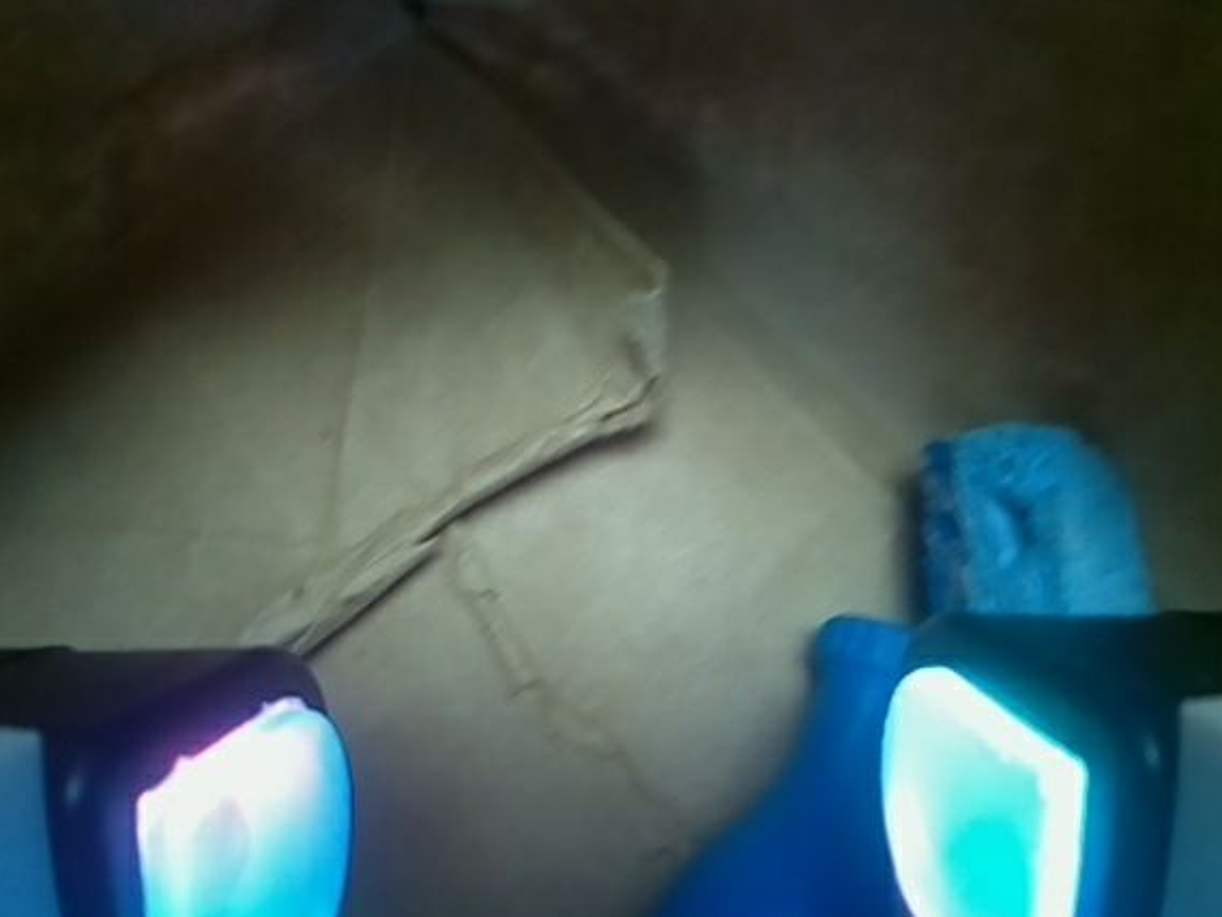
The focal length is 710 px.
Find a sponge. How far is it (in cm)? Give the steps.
Position in the image: (1025, 522)
Edges: (922, 519), (1135, 519)
Span in pixels = 1135 - 922 = 213 px
Real span ≈ 2.8 cm
Depth = focal length * real span / span in pixels = 710 * 2.8 / 213 = 9.3 cm
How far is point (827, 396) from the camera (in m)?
0.118
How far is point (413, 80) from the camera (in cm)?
13.4
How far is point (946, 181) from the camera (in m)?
0.105
